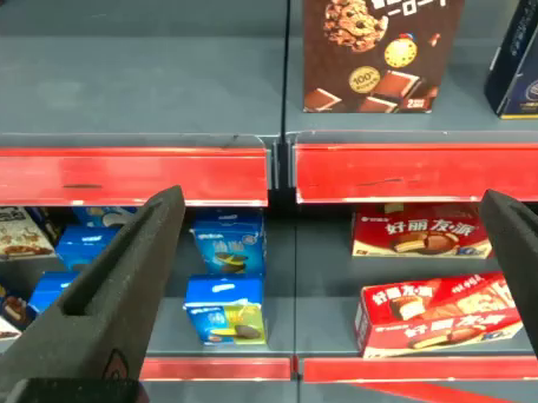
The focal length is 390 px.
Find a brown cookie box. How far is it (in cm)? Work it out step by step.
Position in the image: (374, 53)
Opposite edges: (304, 56), (447, 56)
Apparent span = 447 - 304 = 143 px
Physical span ≈ 8.9 cm
Depth = focal length * physical span / apparent span = 390 * 8.9 / 143 = 24.3 cm
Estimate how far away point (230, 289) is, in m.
0.491
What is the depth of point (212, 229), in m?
0.534
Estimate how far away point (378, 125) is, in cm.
26.4
